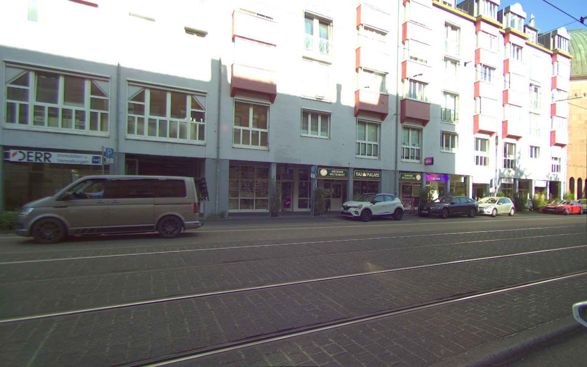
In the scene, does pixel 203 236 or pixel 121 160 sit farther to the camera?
pixel 121 160

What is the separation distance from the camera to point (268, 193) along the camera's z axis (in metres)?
17.6

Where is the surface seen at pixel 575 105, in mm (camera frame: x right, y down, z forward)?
(35555, -9734, 38282)

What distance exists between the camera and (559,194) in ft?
107

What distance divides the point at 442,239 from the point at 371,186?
2046 cm

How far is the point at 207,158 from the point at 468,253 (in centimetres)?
1284

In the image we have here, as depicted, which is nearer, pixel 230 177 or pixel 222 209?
pixel 222 209

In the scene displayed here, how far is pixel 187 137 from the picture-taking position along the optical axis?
15560 mm

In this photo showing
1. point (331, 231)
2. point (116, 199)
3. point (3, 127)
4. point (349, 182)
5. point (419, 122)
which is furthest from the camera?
point (419, 122)

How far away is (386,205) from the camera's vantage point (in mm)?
18351

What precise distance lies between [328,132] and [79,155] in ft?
44.0

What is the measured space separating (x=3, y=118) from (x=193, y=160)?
10.1 meters

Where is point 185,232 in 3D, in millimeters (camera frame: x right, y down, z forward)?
(-3587, 1479, 9807)

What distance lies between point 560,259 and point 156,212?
10.3 metres

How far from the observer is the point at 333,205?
76.1 feet

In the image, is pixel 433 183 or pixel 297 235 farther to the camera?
pixel 433 183

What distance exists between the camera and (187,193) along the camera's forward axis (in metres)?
9.58

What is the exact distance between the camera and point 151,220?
9114 millimetres

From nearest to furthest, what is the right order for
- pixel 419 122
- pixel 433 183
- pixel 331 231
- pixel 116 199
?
pixel 116 199 → pixel 331 231 → pixel 419 122 → pixel 433 183

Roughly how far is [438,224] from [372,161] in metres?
7.77

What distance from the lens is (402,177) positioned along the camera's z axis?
22.4 metres

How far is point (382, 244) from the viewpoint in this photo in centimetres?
775

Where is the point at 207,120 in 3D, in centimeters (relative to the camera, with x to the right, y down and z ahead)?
(-468, -332, 1592)
